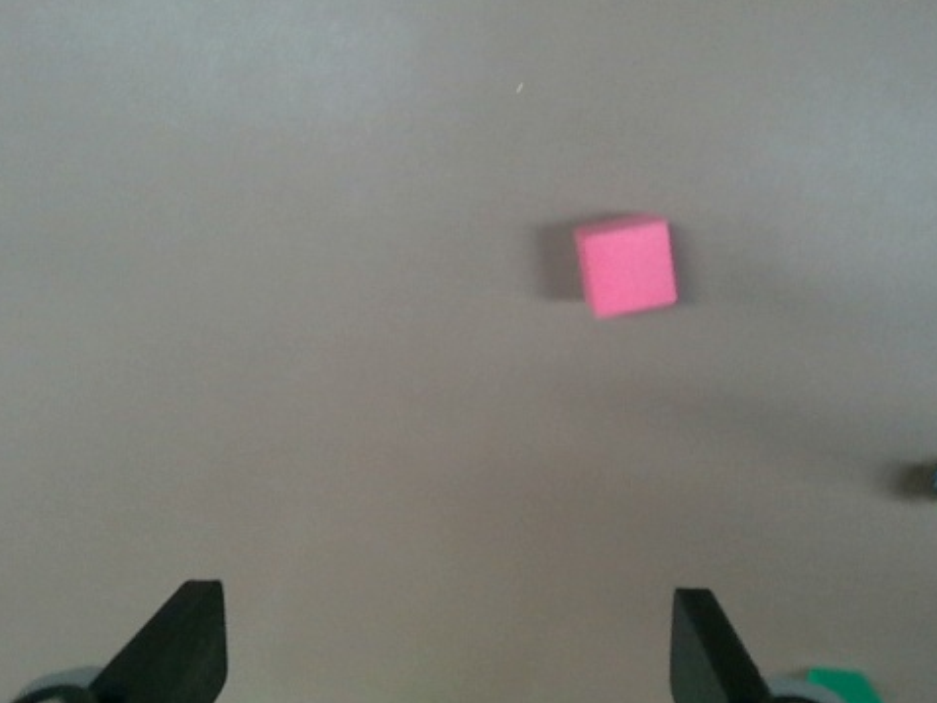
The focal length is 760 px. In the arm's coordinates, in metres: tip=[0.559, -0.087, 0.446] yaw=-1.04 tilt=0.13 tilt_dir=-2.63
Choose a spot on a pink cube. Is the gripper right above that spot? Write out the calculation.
Pink cube: pixel (623, 254)
Going straight down, the gripper lands at: (485, 298)
Offset right in the picture ≈ 0.099 m
Offset up in the picture ≈ 0.039 m
Picture right, in the arm's axes = (cos(yaw), sin(yaw)) = (cos(-1.04), sin(-1.04)) = (0.506, -0.862)
Picture up, in the arm's axes = (-sin(yaw), cos(yaw)) = (0.862, 0.506)
Move = offset right × picture right + offset up × picture up = 0.099 × (0.506, -0.862) + 0.039 × (0.862, 0.506) = (0.084, -0.066) m
New position = tip + move = (0.559, -0.087) + (0.084, -0.066) = (0.643, -0.153) m
Distance to move = √(0.084² + (-0.066)²) = 0.107 m
Lined up (within 0.02 m)? 0.107 ≥ 0.02, so no
